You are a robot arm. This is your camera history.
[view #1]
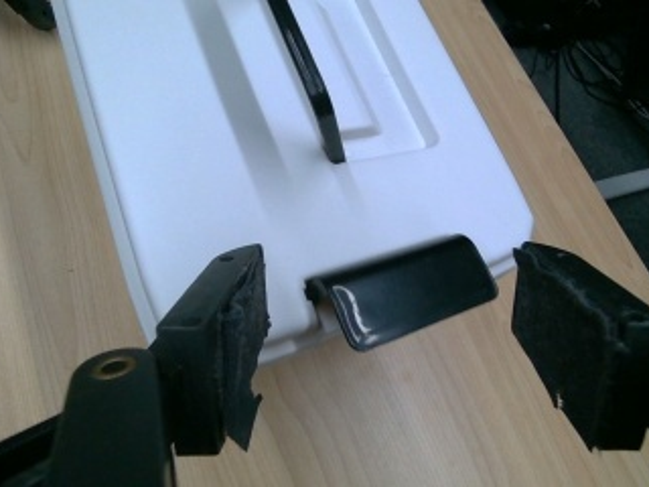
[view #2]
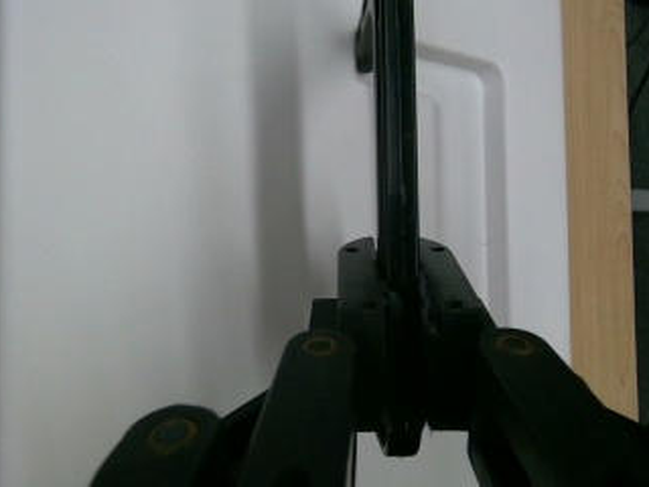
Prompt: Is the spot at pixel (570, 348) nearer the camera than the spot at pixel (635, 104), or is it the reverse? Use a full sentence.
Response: The nearer to the camera, of the spot at pixel (570, 348) and the spot at pixel (635, 104), is the spot at pixel (570, 348).

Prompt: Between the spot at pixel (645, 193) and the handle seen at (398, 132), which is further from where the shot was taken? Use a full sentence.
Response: Given the handle seen at (398, 132) and the spot at pixel (645, 193), the farther one from the lens is the spot at pixel (645, 193).

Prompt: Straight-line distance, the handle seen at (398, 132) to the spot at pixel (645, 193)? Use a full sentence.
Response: In the real scene, the handle seen at (398, 132) and the spot at pixel (645, 193) are separated by 143.0 cm, point to point.

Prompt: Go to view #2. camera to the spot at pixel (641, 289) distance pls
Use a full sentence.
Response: The spot at pixel (641, 289) appears at a camera distance of 122.6 cm.

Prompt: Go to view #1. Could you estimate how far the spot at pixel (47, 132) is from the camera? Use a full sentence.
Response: The estimated depth of the spot at pixel (47, 132) from the camera is 31.0 cm.

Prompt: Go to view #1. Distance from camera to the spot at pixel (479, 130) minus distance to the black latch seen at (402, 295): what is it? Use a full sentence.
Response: The distance from the camera to the spot at pixel (479, 130) exceeds that to the black latch seen at (402, 295) by 5.6 cm.

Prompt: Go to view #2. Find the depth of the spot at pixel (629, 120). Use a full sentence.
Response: The range from the camera to the spot at pixel (629, 120) is 118.7 cm.

